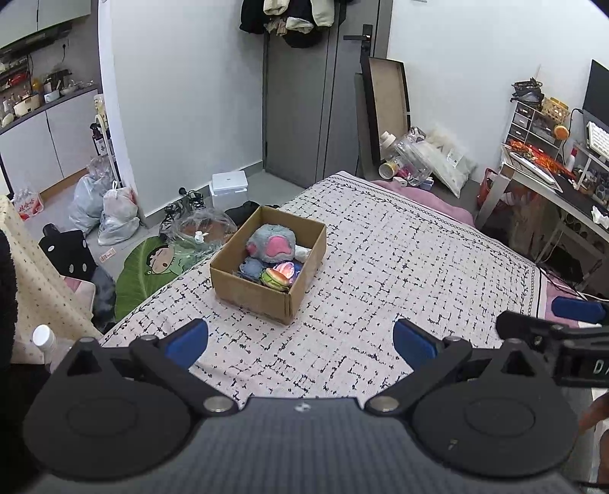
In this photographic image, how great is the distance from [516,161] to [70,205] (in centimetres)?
202.8

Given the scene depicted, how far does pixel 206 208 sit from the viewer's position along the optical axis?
4.449 ft

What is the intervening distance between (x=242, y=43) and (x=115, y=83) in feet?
2.405

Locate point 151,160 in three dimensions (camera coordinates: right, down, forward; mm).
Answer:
(-744, -466, 1213)

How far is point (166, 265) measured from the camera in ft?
3.847

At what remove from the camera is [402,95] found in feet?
3.422

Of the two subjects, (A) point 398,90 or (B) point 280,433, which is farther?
(A) point 398,90

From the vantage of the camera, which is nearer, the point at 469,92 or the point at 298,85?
the point at 469,92

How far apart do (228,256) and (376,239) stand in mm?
355

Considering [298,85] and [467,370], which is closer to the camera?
[467,370]

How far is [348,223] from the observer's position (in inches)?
27.94

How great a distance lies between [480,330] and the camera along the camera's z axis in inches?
18.32

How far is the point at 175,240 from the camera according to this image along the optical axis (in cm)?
123.3

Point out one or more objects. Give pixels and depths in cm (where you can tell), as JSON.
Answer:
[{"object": "desk", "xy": [576, 197]}, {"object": "blue soft toy", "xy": [253, 268], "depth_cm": 56.4}, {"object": "brown cardboard box", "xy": [262, 300], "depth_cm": 46.0}, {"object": "white case", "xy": [230, 182], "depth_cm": 147.5}, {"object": "burger-shaped soft toy", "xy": [277, 276], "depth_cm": 49.8}]

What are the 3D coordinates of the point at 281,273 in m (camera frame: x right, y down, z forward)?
(-0.036, 0.036, 0.518)

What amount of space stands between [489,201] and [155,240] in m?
1.435

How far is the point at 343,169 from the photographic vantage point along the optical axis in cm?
150.6

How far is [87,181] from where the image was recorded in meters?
1.181
